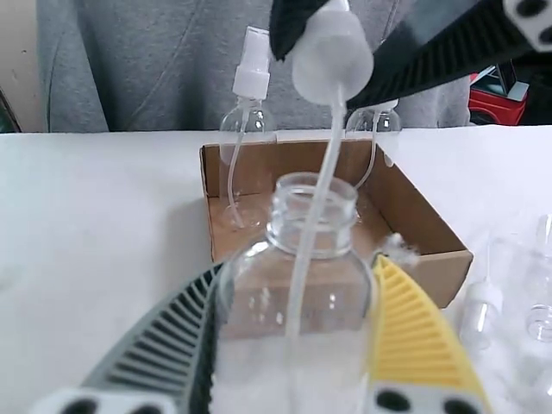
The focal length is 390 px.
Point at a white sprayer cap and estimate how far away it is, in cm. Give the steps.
Pixel: (252, 78)
Opposite edges: (241, 60), (268, 65)
Apparent size = sqrt((268 - 241)^2 + (65 - 60)^2) = 27 px
Real size ≈ 1.9 cm
Distance from the camera = focal length * real size / apparent size = 390 * 1.9 / 27 = 27.4 cm
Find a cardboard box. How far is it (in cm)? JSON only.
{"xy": [395, 207], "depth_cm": 33.8}
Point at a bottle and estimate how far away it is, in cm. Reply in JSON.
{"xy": [247, 124], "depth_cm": 29.1}
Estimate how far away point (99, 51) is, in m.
0.470
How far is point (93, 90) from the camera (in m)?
0.488
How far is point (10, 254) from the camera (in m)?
0.333
